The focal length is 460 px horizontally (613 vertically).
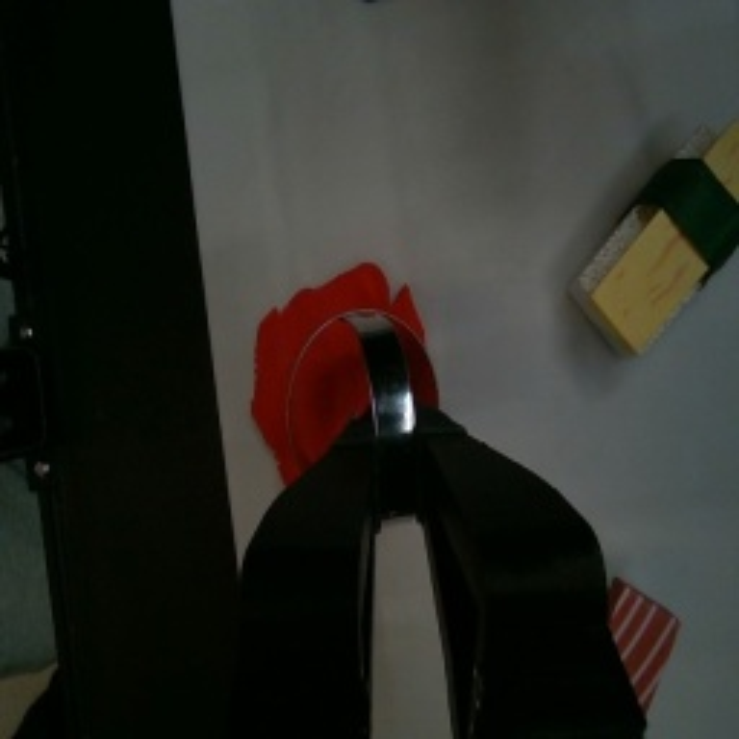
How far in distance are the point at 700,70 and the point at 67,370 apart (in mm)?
356

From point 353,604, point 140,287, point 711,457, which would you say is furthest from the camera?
point 140,287

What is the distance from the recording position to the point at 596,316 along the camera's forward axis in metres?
0.20

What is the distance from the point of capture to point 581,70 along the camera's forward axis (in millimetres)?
228

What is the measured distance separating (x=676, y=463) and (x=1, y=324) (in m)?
0.37

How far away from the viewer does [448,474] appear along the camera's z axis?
95 millimetres

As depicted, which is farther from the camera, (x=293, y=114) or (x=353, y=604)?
(x=293, y=114)

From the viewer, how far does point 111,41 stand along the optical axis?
258mm

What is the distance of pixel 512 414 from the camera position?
22.6cm

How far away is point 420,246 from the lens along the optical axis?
0.766 feet

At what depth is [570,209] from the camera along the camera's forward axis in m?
0.23

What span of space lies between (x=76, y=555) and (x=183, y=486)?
75 millimetres

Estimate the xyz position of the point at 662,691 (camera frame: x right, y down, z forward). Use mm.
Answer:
(139, 116, 214)

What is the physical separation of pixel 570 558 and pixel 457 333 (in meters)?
0.16

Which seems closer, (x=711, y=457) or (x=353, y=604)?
(x=353, y=604)

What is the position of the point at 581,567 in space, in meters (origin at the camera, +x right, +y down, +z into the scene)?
(0.033, 0.024, 0.071)

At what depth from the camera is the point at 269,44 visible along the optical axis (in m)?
0.25

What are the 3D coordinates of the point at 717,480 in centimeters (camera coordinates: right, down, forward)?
(16.6, 4.1, 21.5)

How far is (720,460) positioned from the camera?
0.707ft

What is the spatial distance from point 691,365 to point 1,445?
35.2 centimetres

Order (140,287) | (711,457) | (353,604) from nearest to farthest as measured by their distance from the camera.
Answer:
(353,604) → (711,457) → (140,287)

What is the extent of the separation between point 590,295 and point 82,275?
10.50 inches
